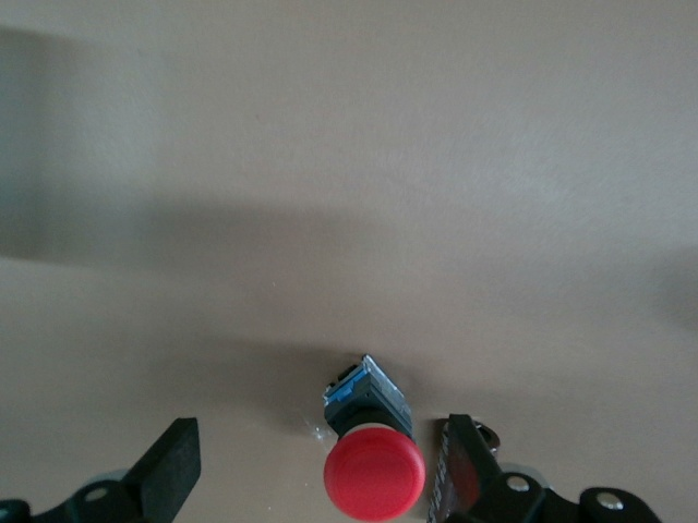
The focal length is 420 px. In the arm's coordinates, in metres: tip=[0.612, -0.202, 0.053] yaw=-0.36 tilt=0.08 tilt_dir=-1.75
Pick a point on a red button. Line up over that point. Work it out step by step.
Red button: at (373, 470)
Spot straight below the gripper: (331, 361)
Gap right in the image ≈ 0.017 m
Gap up in the image ≈ -0.012 m
Image right, in the arm's axes = (cos(yaw), sin(yaw)) = (cos(-0.36), sin(-0.36)) = (0.936, -0.352)
Image up, in the arm's axes = (-sin(yaw), cos(yaw)) = (0.352, 0.936)
Move = gap right × image right + gap up × image up = 0.017 × (0.936, -0.352) + (-0.012) × (0.352, 0.936) = (0.012, -0.017) m
New position = tip + move = (0.612, -0.202) + (0.012, -0.017) = (0.624, -0.219) m
Distance to move = √(0.012² + (-0.017)²) = 0.021 m
Lined up already (within 0.02 m)? 0.021 ≥ 0.02, so no
